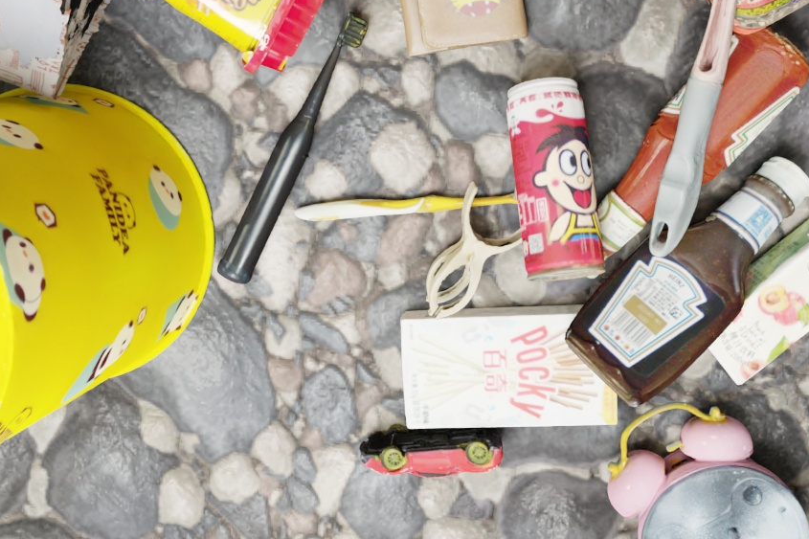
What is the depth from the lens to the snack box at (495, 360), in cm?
64.9
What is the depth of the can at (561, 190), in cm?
60.0
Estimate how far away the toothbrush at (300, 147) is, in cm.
63.7
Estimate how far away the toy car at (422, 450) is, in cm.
64.9
